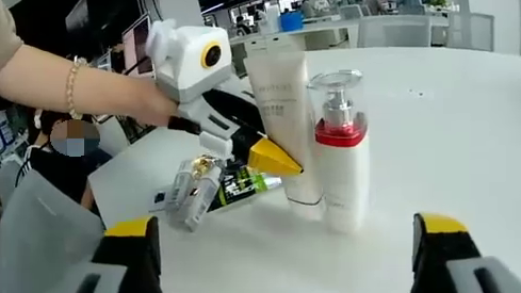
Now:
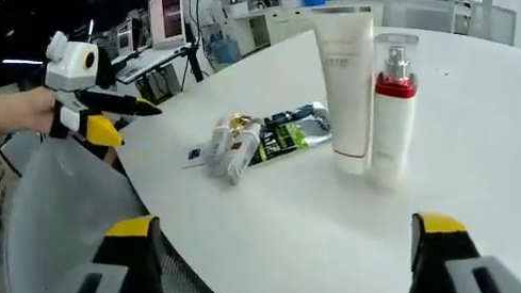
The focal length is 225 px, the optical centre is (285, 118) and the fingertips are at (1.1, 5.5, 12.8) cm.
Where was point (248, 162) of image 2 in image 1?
[207, 208]
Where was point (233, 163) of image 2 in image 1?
[190, 210]
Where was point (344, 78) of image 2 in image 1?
[282, 126]
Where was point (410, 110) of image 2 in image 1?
[359, 156]
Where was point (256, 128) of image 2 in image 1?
[215, 172]
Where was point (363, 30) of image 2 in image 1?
[297, 73]
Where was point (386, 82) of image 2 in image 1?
[326, 131]
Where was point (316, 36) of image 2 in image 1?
[252, 83]
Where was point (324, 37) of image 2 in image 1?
[259, 84]
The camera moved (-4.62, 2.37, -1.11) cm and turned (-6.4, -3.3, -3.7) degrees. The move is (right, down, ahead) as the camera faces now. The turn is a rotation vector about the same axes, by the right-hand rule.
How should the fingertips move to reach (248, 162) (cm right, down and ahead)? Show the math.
In image 1: (207, 208)
Lens distortion: too large to triangulate
Estimated depth ≈ 31.1 cm
Right of the camera ≈ -5.2 cm
Down from the camera ≈ 6.3 cm
From the fingertips = (right, down, depth) - fingertips = (-5.2, 6.3, 31.1) - (1.1, 5.5, 12.8) = (-6.3, 0.8, 18.3) cm
Between the fingers? no
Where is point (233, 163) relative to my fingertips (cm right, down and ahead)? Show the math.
In image 1: (190, 210)
Lens distortion: too large to triangulate
Estimated depth ≈ 28.6 cm
Right of the camera ≈ -6.8 cm
Down from the camera ≈ 5.9 cm
From the fingertips = (right, down, depth) - fingertips = (-6.8, 5.9, 28.6) - (1.1, 5.5, 12.8) = (-7.9, 0.4, 15.8) cm
Between the fingers? no
